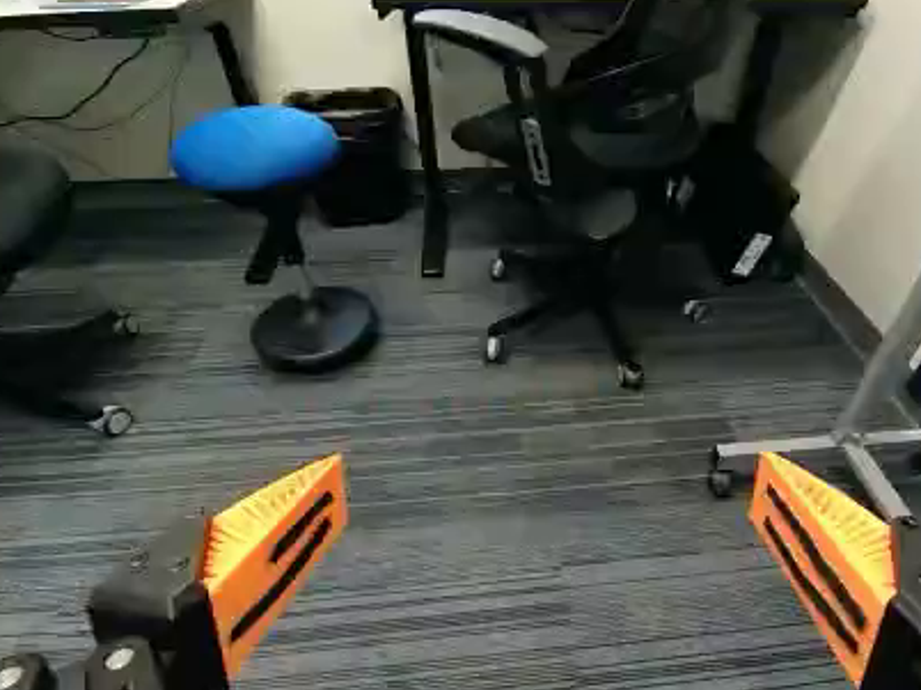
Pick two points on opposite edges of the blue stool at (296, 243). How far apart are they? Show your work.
True span ≈ 61.7 cm
Edge pixels: (235, 108), (350, 361)
Span in the image = √((350 - 235)² + (361 - 108)²) = 278 px
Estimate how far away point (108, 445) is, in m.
1.248
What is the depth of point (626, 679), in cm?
89.7
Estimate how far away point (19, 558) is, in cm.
103.8
